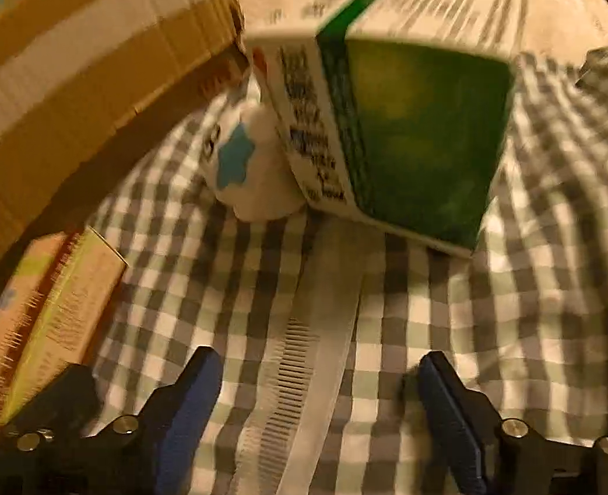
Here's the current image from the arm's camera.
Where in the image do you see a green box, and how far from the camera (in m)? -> (x=409, y=119), 0.090 m
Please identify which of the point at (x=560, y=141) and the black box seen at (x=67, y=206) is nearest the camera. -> not visible
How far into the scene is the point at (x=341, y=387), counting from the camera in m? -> 0.122 m
